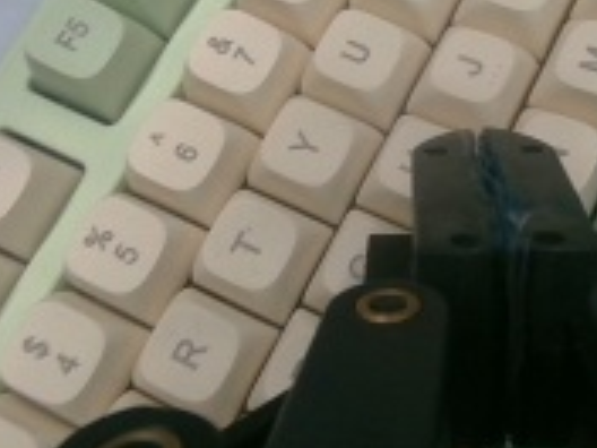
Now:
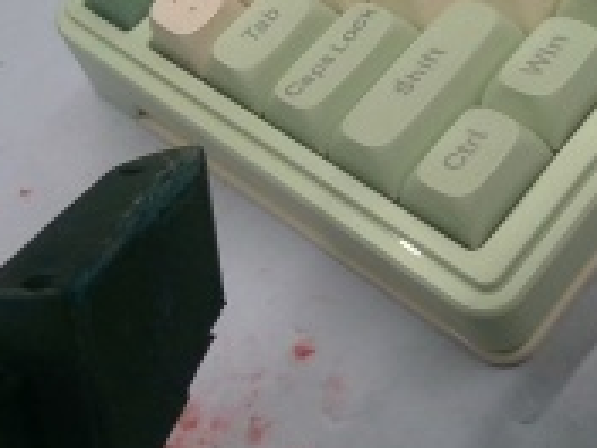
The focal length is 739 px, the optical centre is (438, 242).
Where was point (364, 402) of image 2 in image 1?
out of view
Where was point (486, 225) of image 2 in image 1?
out of view
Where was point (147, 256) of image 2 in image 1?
on the gripper
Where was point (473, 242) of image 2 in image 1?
out of view
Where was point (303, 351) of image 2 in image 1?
out of view
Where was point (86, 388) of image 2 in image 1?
on the gripper
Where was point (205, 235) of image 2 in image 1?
on the gripper
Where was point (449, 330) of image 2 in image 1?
out of view
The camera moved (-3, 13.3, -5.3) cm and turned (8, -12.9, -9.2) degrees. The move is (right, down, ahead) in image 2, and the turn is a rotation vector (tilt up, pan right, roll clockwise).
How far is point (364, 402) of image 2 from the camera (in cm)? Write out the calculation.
In image 1: out of view, so can't triangulate
Depth ≈ 14.1 cm
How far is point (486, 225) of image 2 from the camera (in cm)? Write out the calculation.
In image 1: out of view, so can't triangulate
Depth ≈ 12.5 cm
